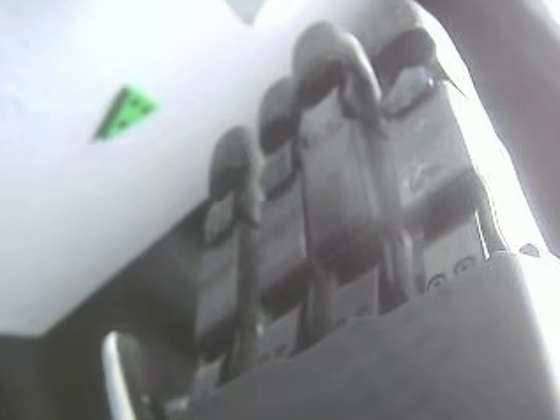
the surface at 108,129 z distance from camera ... 45.9 centimetres
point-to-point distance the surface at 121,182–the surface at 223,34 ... 17.5 centimetres
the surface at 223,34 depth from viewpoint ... 48.4 centimetres
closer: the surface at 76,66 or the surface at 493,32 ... the surface at 76,66
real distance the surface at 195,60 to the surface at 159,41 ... 6.7 centimetres
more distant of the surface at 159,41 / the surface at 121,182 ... the surface at 121,182
